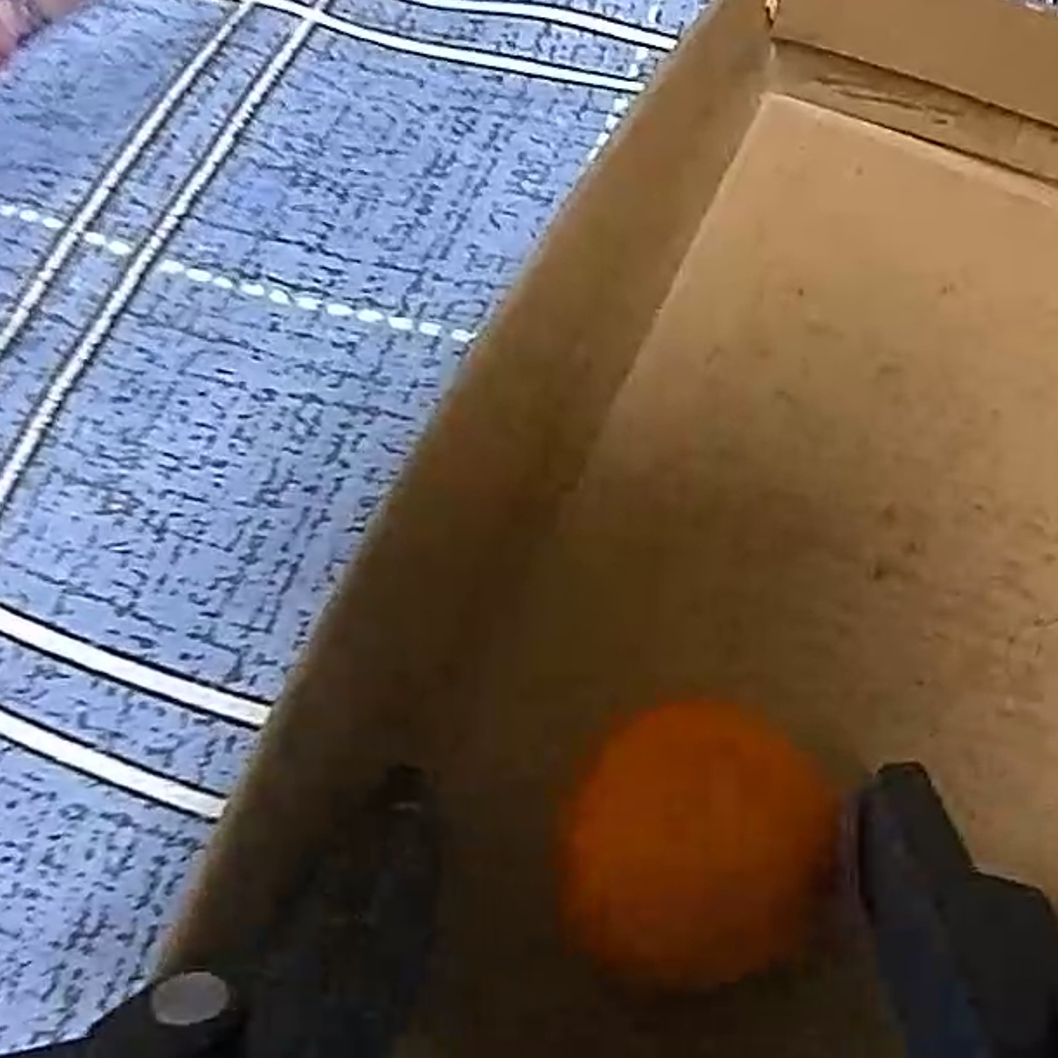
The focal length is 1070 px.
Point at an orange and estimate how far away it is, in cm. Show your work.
Position in the image: (699, 826)
Opposite edges: (557, 844), (835, 844)
Apparent size = 835 - 557 = 278 px
True size ≈ 3.1 cm
Distance = focal length · true size / apparent size = 1070 · 3.1 / 278 = 11.9 cm
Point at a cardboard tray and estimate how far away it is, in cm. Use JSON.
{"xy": [920, 396], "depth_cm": 17.0}
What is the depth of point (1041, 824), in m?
0.14
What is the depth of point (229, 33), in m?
0.20
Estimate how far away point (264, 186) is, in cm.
18.6
